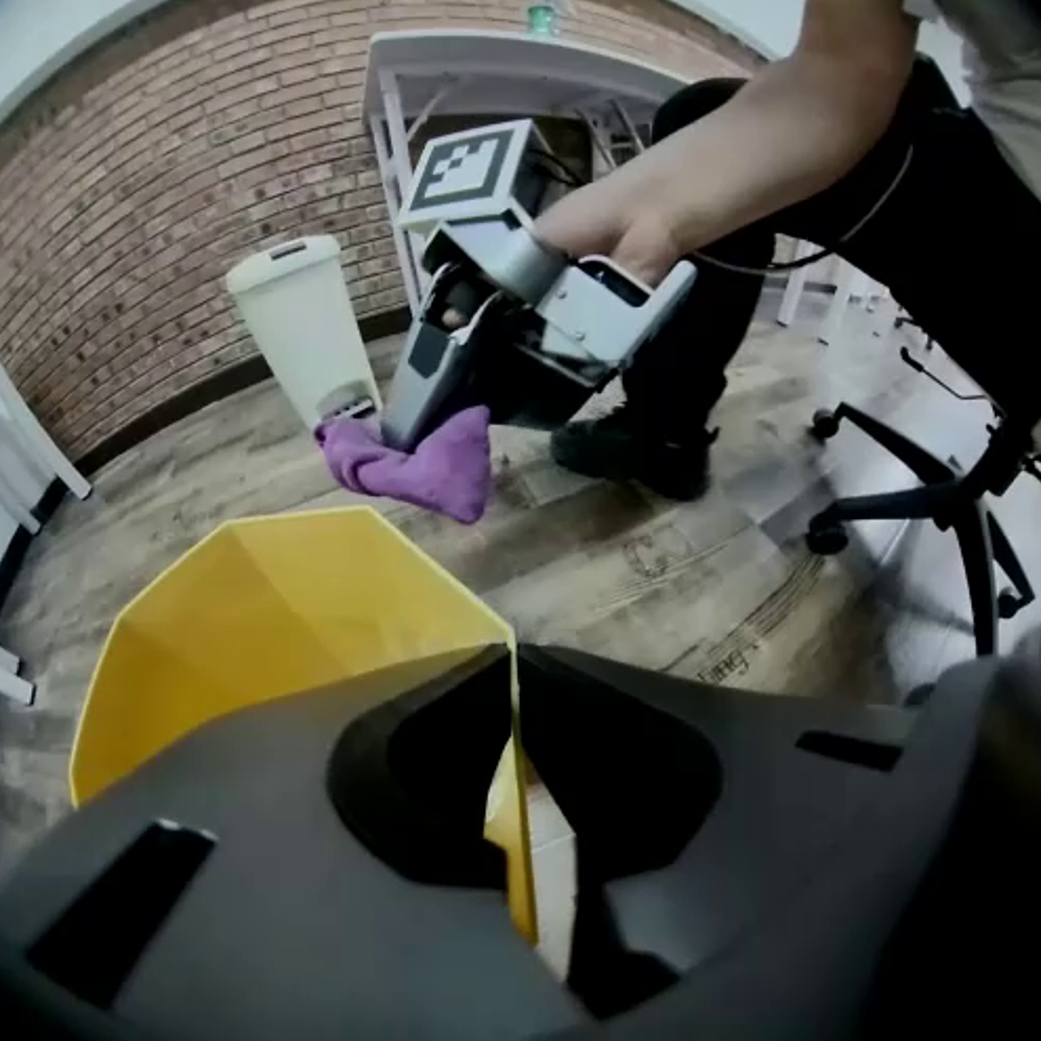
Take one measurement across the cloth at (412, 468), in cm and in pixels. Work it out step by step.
True size ≈ 9.3 cm
Endpoints: (334, 475), (491, 462)
Size in pixels = √((491 − 334)² + (475 − 462)²) = 158 px
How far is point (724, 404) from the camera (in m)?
0.659
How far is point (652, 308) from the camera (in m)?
0.120
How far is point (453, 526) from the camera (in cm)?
49.2
